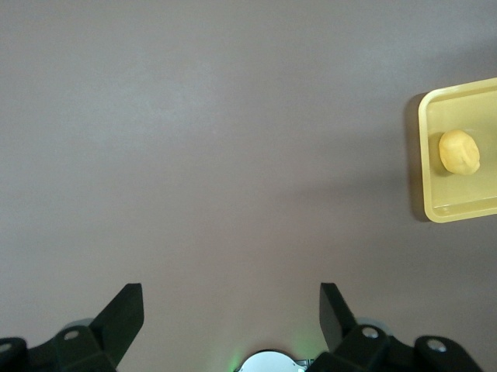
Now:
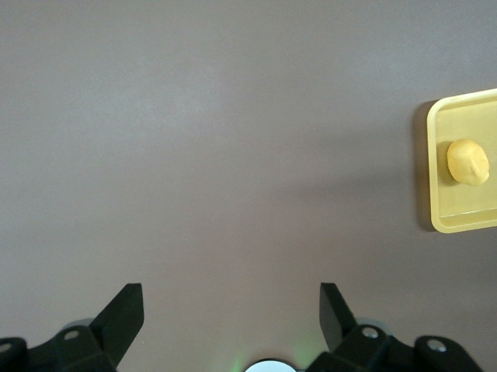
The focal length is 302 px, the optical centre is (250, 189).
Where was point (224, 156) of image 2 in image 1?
[221, 150]
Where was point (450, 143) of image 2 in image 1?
[442, 134]
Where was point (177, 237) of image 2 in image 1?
[176, 230]
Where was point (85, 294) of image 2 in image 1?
[85, 288]
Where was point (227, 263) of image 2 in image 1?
[225, 256]
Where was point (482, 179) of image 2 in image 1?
[473, 168]
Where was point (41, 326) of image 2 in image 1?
[42, 320]
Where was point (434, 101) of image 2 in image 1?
[425, 94]
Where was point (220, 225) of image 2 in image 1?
[218, 217]
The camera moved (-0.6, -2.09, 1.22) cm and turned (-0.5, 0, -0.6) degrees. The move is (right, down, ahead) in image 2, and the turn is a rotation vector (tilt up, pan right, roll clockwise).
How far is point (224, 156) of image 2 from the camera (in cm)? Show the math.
In image 1: (221, 150)
Lens distortion: small
Without the rotation = (221, 150) rotated by (0.5, 0, 0.6) degrees = (221, 147)
Parallax in y = 147 - 156 = -9 px, too small to triangulate
Depth by eye ≈ 59.8 cm
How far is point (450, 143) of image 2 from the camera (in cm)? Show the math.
In image 1: (442, 134)
Lens distortion: small
Without the rotation = (442, 134) rotated by (0.5, 0, 0.6) degrees = (443, 133)
Parallax in y = 133 - 143 = -10 px
Pixels from centre = 133 - 189 = -56 px
Depth = (focal length · move down - pixels from centre · move ahead) / parallax = (302 · (-2.09) - (-56) · 1.22) / (-10) = (-631.18 - (-68.32)) / (-10) = -562.86 / (-10) = 56.3 cm
